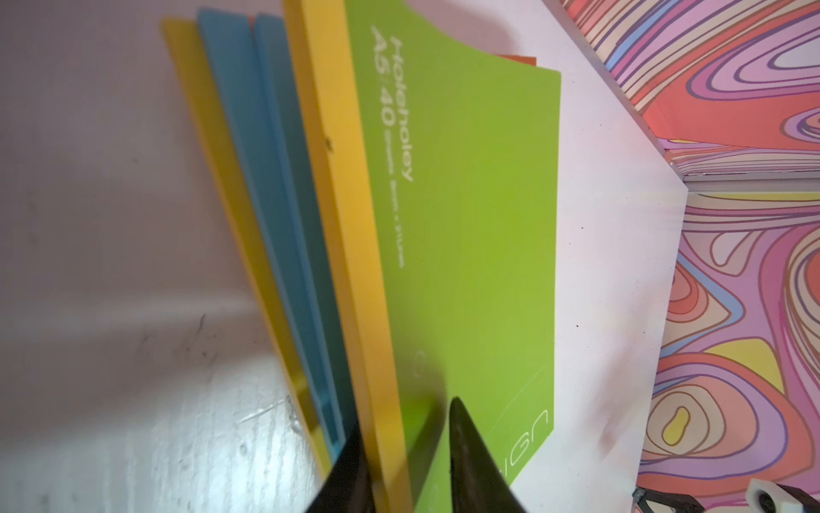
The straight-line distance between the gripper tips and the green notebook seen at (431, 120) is 8.7 centimetres.
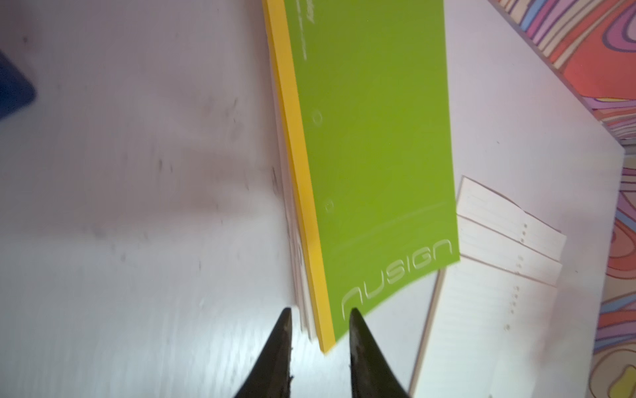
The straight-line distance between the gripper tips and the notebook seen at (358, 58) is 13.9 centimetres.
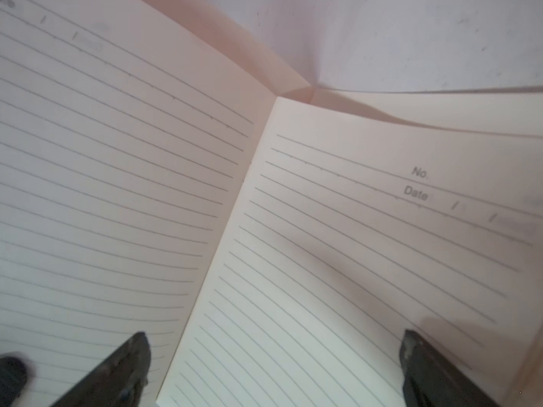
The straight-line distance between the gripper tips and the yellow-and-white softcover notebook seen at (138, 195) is 10.5 centimetres.
